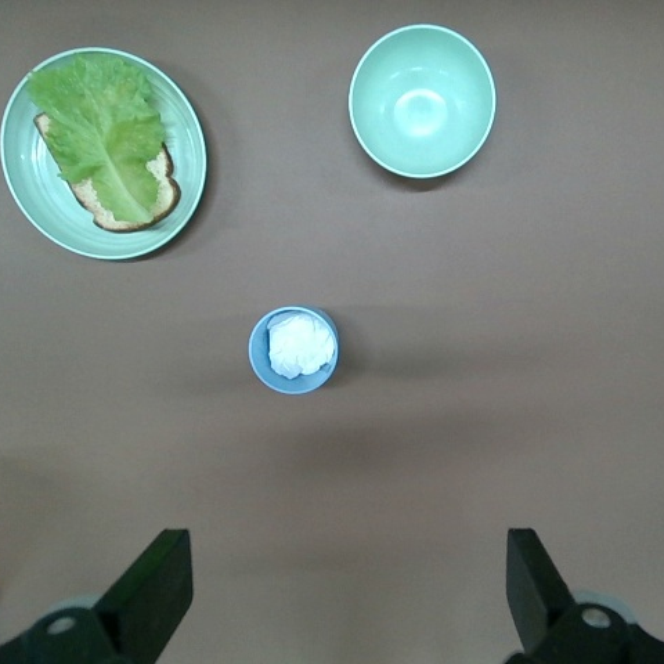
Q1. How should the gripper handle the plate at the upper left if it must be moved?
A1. It should grasp the plate by its rim and keep it level so that the food does not slide off.

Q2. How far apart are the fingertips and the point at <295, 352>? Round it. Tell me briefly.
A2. 38 centimeters away.

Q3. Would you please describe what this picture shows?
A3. The picture shows a grey-brown surface holding a light green plate with lettuce on a slice of bread, an empty light green bowl, and a blue cup containing a crumpled white item, with two dark gripper fingers at the bottom edge.

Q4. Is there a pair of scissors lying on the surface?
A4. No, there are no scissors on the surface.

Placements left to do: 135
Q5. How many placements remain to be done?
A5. 135 placements

